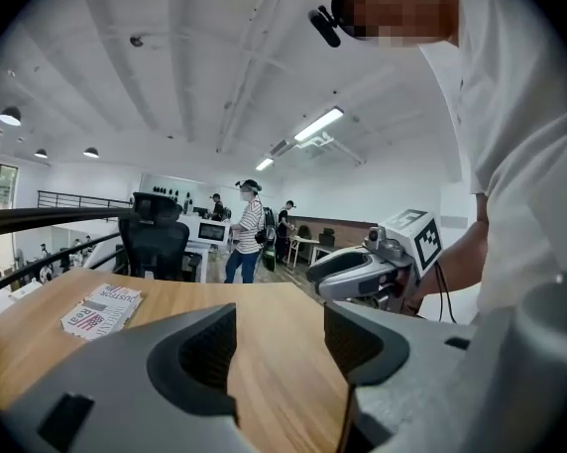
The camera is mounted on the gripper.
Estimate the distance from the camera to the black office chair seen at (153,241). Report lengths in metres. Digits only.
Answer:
0.8
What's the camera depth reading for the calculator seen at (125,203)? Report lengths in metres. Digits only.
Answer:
Can't see any calculator
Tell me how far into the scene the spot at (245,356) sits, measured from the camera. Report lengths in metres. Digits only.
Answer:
0.3
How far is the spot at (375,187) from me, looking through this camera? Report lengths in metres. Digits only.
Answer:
2.7
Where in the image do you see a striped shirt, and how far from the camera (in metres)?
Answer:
(249,229), 1.7 m
